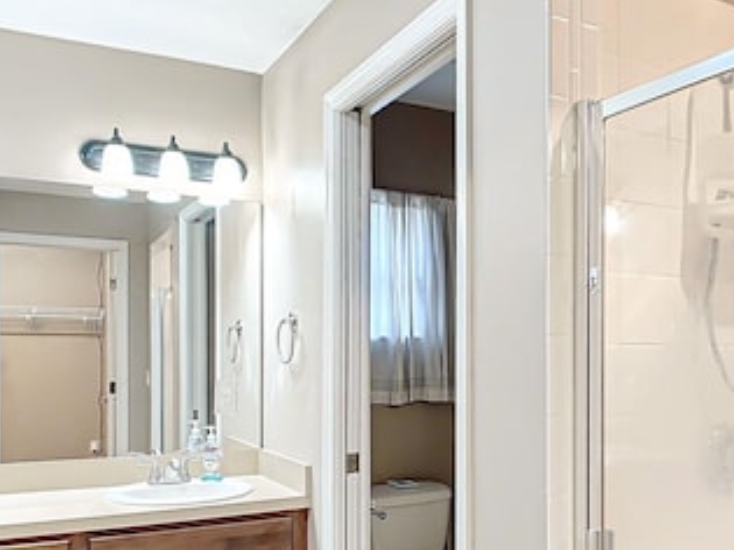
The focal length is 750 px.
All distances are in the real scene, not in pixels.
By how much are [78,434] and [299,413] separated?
88 centimetres

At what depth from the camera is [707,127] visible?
4.73ft

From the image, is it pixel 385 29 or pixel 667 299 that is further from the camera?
pixel 385 29

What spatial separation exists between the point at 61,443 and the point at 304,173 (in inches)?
53.5

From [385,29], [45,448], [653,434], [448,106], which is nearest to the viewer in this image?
[653,434]

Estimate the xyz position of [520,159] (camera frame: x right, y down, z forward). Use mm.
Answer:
(328, -238, 1601)

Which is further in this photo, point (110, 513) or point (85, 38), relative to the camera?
point (85, 38)

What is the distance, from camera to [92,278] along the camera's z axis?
303 cm

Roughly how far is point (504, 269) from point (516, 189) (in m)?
0.17

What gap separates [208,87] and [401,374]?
55.3 inches

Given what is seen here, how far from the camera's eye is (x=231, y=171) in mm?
3159

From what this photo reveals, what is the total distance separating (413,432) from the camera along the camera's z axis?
338 cm

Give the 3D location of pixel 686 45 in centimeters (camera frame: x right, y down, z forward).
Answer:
(76, -53, 178)

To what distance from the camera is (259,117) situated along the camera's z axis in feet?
10.7

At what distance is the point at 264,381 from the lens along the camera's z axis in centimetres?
301

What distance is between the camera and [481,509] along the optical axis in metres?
1.65

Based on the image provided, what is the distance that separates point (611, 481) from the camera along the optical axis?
1454mm

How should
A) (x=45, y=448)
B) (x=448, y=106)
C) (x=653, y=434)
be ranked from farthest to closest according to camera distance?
(x=448, y=106)
(x=45, y=448)
(x=653, y=434)

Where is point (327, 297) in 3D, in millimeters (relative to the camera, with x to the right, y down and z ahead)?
(-122, 80, 2476)

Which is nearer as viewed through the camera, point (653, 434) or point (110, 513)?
point (653, 434)

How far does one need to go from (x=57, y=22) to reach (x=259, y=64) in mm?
729

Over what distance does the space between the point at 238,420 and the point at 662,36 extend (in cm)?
217

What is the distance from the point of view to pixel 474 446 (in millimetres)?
1684
